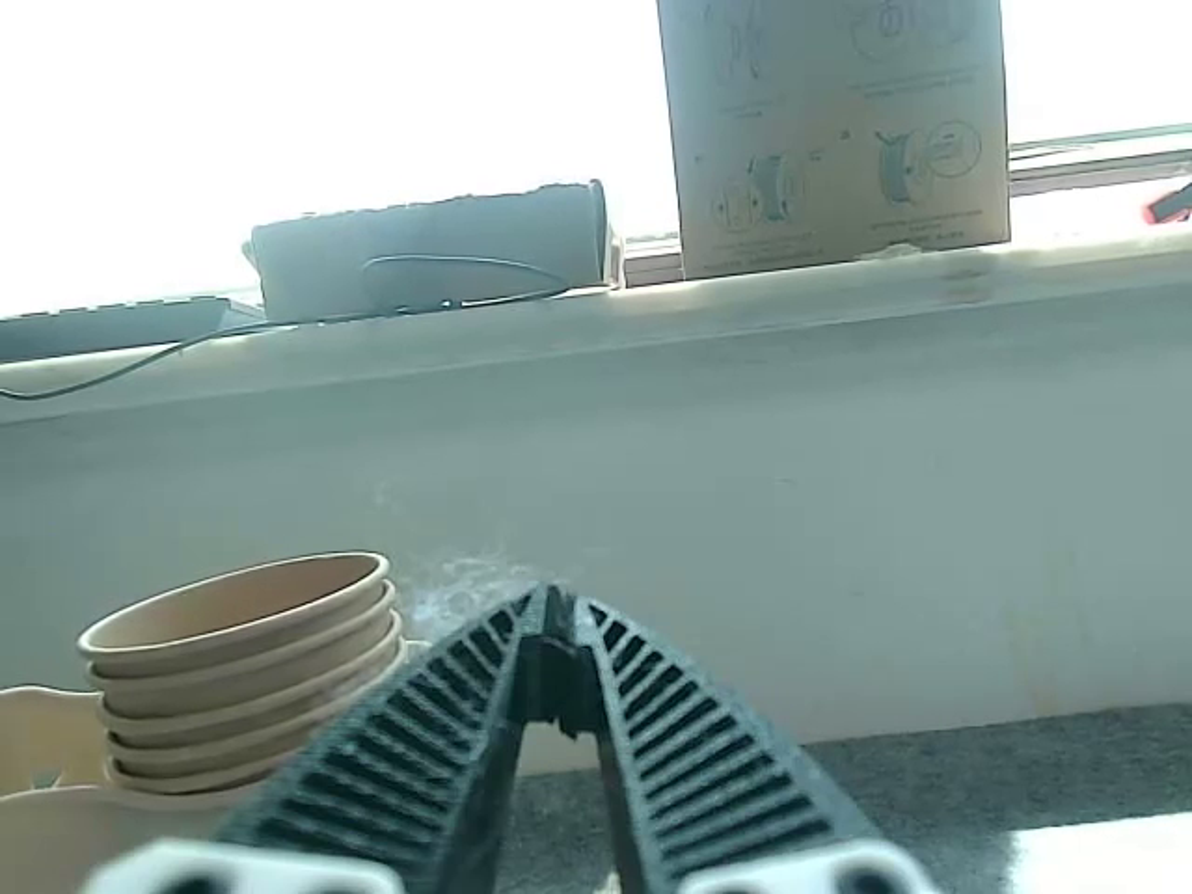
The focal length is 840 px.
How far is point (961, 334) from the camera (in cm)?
46.1
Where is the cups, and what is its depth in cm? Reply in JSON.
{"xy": [252, 652], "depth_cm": 18.6}
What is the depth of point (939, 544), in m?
0.47
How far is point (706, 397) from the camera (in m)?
0.47
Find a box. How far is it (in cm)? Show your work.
Position in the image: (833, 131)
Edge pixels: (674, 140), (1006, 117)
Apparent span = sqrt((1006 - 674)**2 + (140 - 117)**2) = 333 px
Actual span ~ 18.0 cm
Distance from the camera = focal length * actual span / apparent span = 840 * 18.0 / 333 = 45.4 cm
